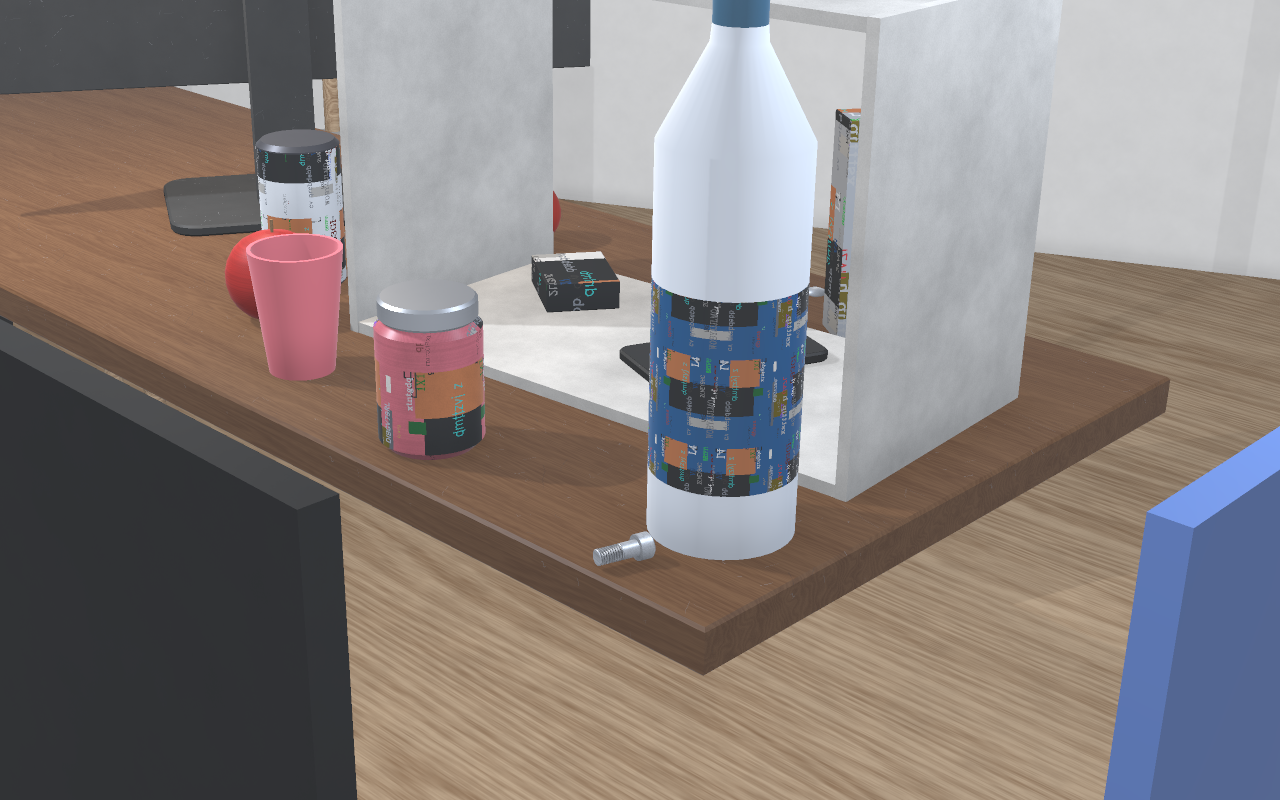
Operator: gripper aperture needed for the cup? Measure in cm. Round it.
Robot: 6
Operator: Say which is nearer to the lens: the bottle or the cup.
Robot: bottle
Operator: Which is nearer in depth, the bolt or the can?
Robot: bolt
